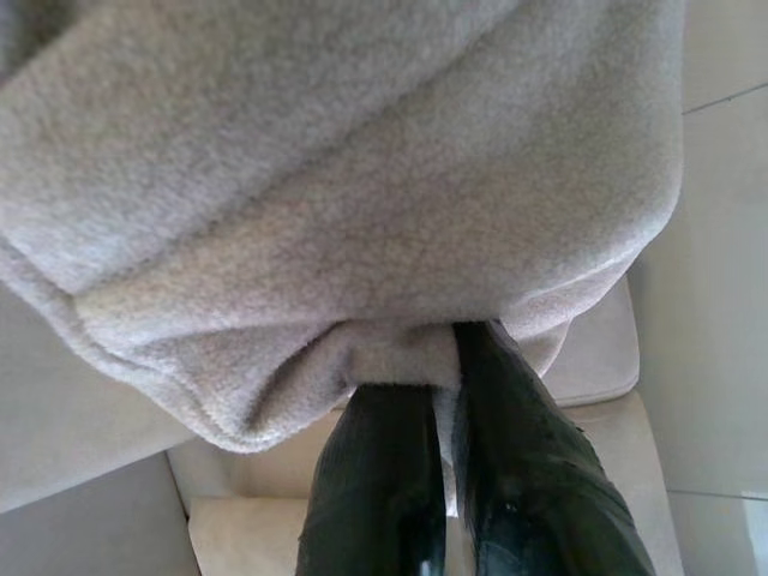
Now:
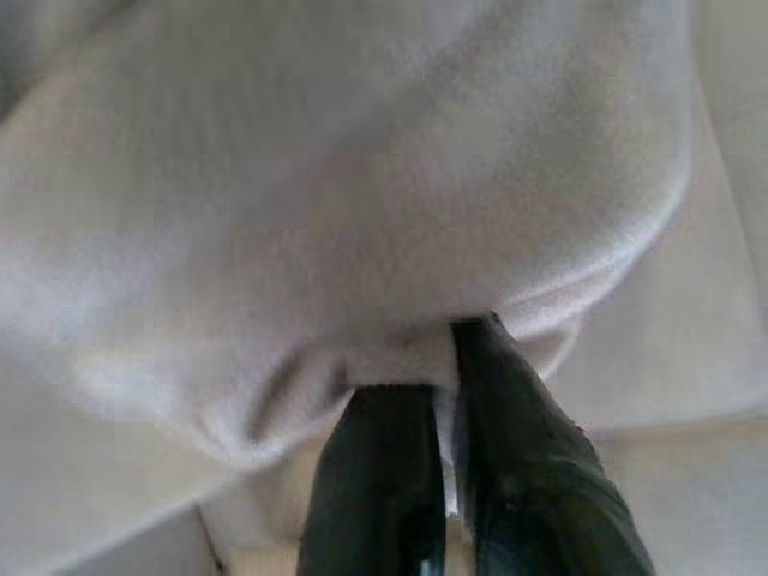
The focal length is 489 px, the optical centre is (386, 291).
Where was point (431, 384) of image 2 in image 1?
on the gripper
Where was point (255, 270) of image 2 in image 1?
out of view
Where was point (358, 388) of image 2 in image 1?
on the gripper
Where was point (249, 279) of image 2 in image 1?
out of view
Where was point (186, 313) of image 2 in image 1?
out of view
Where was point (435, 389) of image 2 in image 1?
on the gripper
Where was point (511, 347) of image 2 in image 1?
on the gripper
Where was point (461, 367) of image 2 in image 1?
on the gripper
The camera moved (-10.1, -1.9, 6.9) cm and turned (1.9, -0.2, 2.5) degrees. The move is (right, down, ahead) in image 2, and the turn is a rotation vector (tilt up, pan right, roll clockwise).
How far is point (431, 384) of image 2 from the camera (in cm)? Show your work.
Match in image 1: it moves with the camera, so can't triangulate
Depth ≈ 6.9 cm
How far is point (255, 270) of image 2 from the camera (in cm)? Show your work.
Match in image 1: out of view, so can't triangulate
Depth ≈ 6.5 cm
